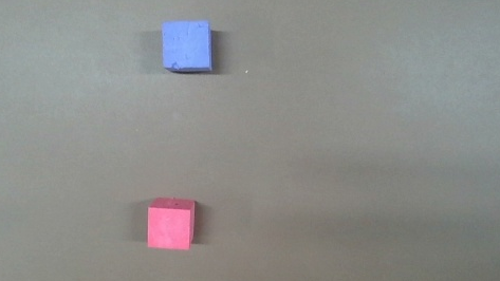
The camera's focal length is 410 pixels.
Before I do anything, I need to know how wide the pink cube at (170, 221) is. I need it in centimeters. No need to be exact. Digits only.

6

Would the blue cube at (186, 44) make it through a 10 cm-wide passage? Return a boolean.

true

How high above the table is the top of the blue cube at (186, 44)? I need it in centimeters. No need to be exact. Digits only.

6

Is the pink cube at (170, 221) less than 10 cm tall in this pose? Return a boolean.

true

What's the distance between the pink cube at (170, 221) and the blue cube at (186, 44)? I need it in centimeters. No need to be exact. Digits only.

24

